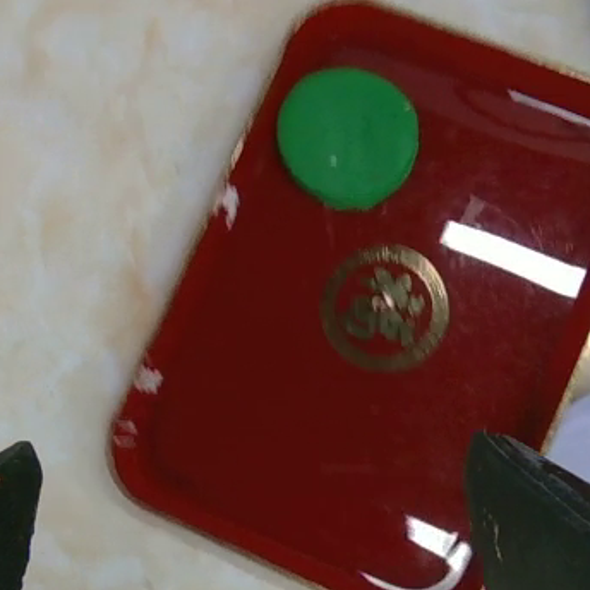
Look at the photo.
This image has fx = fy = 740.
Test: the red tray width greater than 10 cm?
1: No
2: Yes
2
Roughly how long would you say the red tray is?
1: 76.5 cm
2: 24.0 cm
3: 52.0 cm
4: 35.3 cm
2
